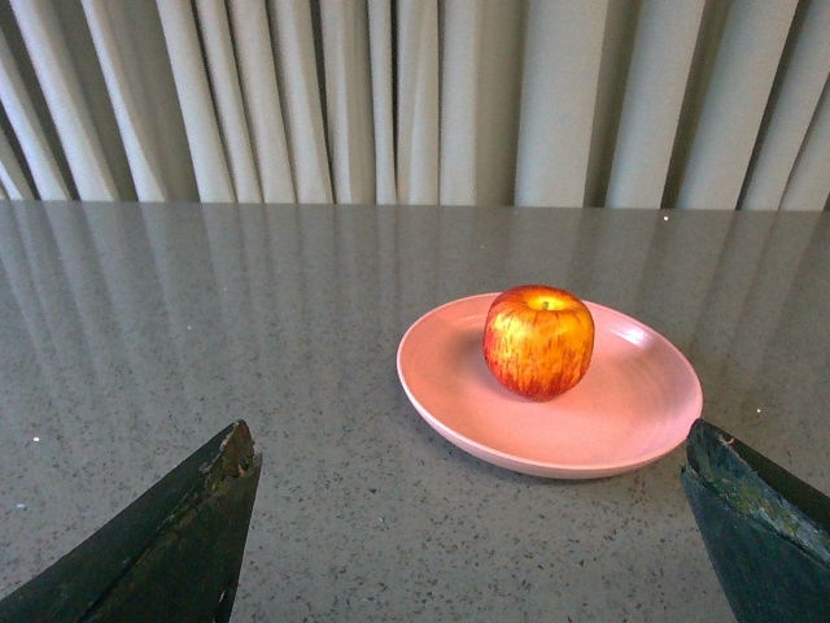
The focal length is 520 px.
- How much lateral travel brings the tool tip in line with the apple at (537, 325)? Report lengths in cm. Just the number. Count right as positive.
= 6.5
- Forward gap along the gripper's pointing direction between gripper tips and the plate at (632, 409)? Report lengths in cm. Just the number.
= 18.1
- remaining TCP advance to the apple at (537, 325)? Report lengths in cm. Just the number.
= 19.0
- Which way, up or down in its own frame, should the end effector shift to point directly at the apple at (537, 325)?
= down
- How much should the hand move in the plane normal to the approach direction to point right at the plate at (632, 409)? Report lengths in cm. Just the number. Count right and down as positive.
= (13.2, 14.7)
